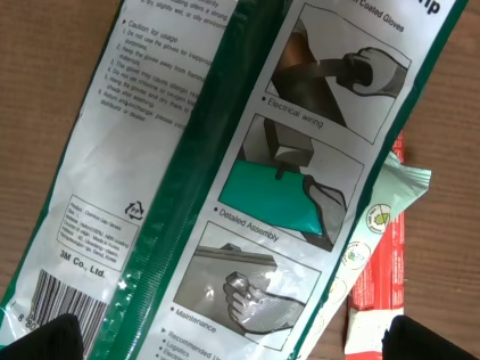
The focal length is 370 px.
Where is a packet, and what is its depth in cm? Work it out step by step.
Location: (152, 232)
Edges: (80, 112), (346, 239)
Span in pixels = sqrt((346 - 80)^2 + (239 - 112)^2) = 295 px
True span: about 12.7 cm
Depth = focal length * true span / span in pixels = 370 * 12.7 / 295 = 15.9 cm
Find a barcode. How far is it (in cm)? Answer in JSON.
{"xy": [59, 300], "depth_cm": 16.5}
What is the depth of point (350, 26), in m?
0.14
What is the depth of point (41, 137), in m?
0.17
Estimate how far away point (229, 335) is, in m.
0.15
